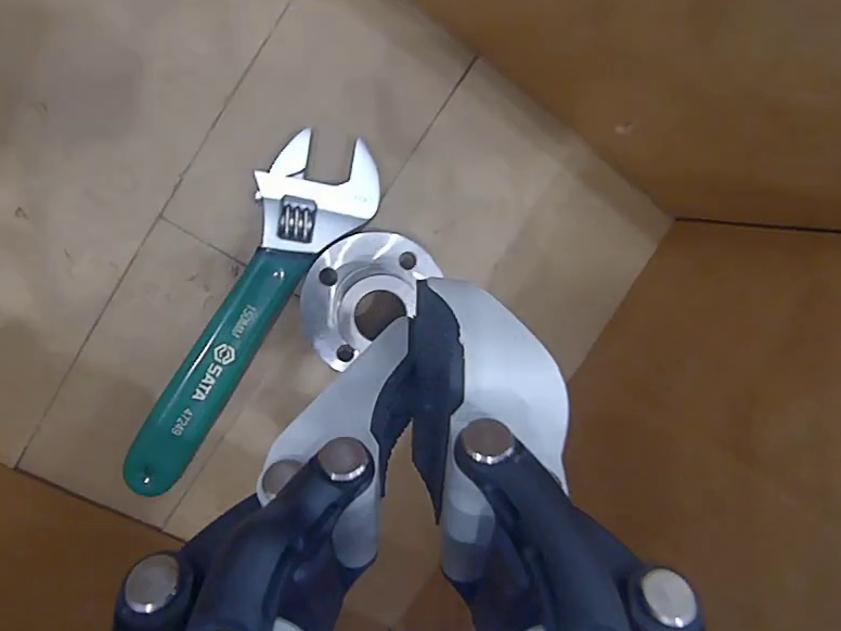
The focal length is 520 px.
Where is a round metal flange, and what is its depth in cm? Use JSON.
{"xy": [361, 283], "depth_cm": 17.8}
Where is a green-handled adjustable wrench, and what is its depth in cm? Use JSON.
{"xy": [303, 216], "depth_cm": 17.9}
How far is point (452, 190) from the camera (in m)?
0.20
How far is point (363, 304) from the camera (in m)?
0.19
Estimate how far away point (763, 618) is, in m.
0.12
